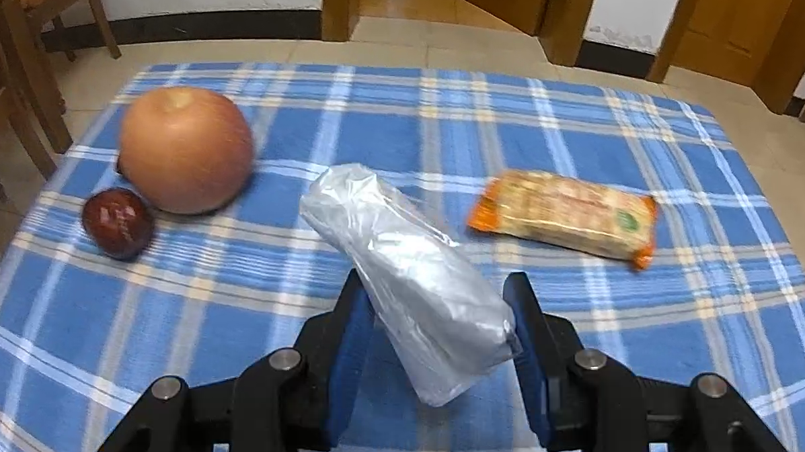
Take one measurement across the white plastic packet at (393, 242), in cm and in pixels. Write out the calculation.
True size: about 7.1 cm
Edges: (343, 164), (480, 377)
Size in pixels = sqrt((480 - 343)^2 + (377 - 164)^2) = 253 px
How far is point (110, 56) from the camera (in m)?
1.315
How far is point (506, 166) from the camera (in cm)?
25.3
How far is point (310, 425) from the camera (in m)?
0.062
